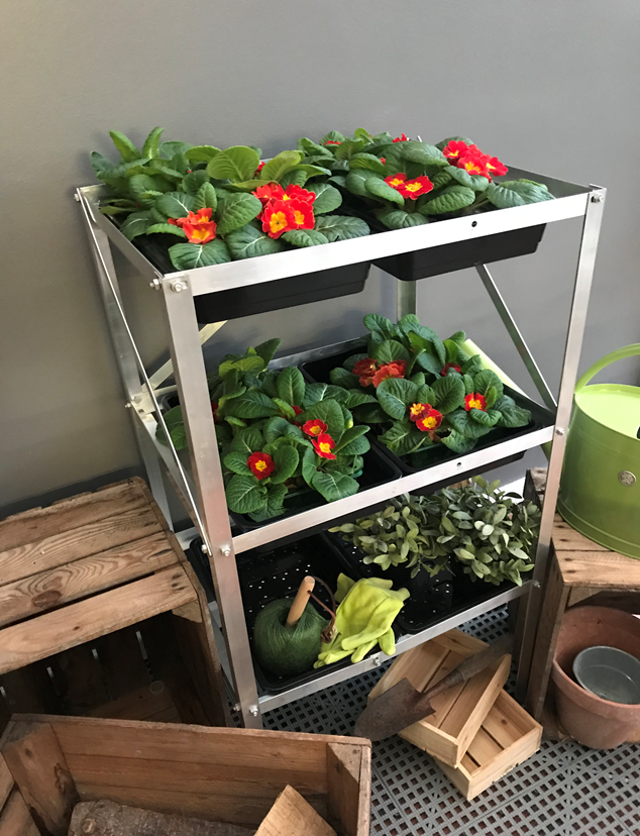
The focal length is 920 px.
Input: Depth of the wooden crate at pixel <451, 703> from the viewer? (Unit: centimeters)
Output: It's roughly 167.8 cm from the lens.
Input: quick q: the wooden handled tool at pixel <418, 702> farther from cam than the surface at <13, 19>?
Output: yes
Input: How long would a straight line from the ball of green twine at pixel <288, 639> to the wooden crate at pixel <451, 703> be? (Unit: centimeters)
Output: Roughly 38.7 cm in a straight line.
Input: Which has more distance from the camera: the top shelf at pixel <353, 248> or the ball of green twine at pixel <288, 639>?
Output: I'd go with the ball of green twine.
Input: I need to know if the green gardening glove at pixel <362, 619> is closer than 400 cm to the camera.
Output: yes
